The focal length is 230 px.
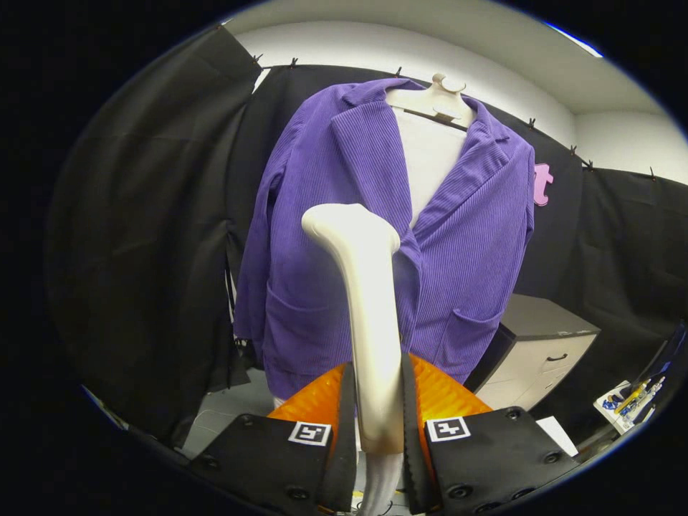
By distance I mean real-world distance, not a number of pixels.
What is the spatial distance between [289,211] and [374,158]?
0.127 metres

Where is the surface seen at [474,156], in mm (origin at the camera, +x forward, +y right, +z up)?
(272, 182, 173)

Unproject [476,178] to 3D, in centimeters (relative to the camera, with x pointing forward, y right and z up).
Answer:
(28.2, 18.5, 13.5)

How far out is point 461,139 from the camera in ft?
0.934

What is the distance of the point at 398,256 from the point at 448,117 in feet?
0.907

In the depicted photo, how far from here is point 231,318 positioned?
3.546ft

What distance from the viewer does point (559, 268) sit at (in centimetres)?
97.2

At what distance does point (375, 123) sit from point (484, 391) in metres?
0.649

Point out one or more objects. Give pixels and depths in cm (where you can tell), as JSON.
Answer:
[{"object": "purple jacket", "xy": [309, 263], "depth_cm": 27.6}, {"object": "white steamer", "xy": [364, 301], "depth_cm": 13.6}, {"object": "hanger", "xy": [443, 97]}]

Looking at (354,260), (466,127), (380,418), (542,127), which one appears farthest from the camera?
(542,127)

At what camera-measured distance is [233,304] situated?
42.59 inches

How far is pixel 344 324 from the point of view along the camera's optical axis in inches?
11.60

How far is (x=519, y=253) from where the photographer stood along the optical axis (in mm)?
306

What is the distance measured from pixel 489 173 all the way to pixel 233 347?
1.376 meters

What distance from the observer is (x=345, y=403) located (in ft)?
0.284

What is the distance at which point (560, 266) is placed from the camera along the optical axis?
969 millimetres

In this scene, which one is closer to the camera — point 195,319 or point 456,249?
point 456,249

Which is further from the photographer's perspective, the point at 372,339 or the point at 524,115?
the point at 524,115
